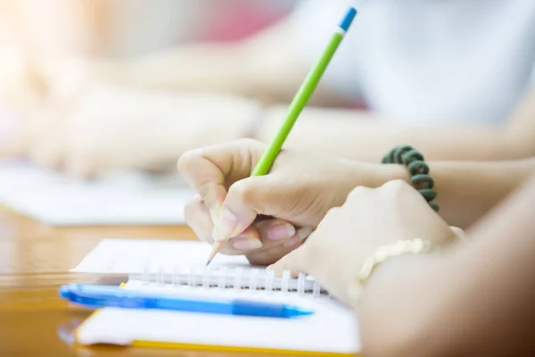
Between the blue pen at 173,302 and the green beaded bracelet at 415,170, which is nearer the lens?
blue pen

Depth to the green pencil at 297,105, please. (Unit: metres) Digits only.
0.635

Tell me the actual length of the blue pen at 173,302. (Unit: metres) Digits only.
0.132

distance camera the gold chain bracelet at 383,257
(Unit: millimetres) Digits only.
492

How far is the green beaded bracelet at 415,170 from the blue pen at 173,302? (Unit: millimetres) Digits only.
221

